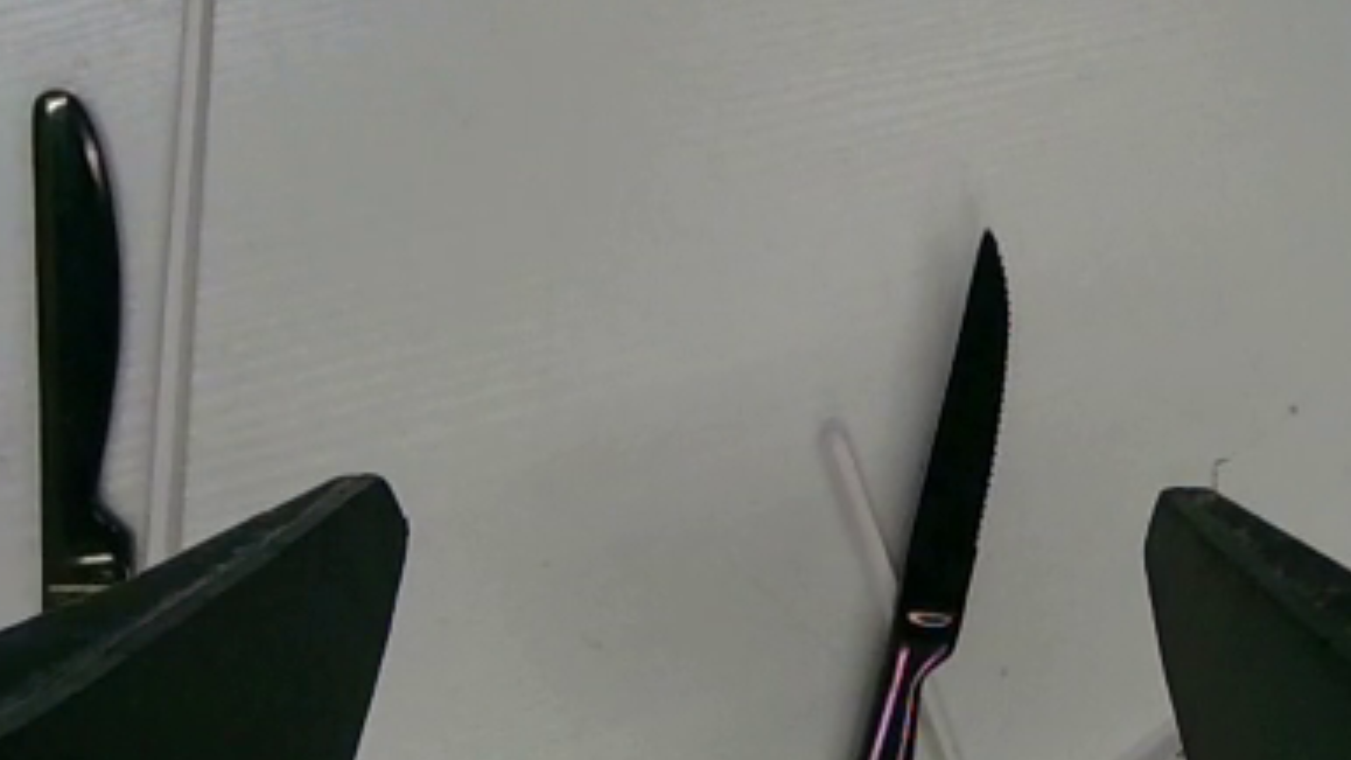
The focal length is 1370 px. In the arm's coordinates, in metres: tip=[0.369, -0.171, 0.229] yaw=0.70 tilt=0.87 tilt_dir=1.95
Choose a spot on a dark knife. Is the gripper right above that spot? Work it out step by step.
Dark knife: at (946, 534)
Spot straight below the gripper: (522, 361)
Offset right in the picture ≈ 0.112 m
Offset up in the picture ≈ -0.049 m
Picture right, in the arm's axes = (cos(yaw), sin(yaw)) = (cos(0.70), sin(0.70)) = (0.765, 0.644)
Picture up, in the arm's axes = (-sin(yaw), cos(yaw)) = (-0.644, 0.765)
Move = offset right × picture right + offset up × picture up = 0.112 × (0.765, 0.644) + (-0.049) × (-0.644, 0.765) = (0.117, 0.035) m
Goal = tip + move = (0.369, -0.171) + (0.117, 0.035) = (0.486, -0.136) m
Length of the move = √(0.117² + 0.035²) = 0.122 m
Lined up (within 0.02 m)? 0.122 ≥ 0.02, so no
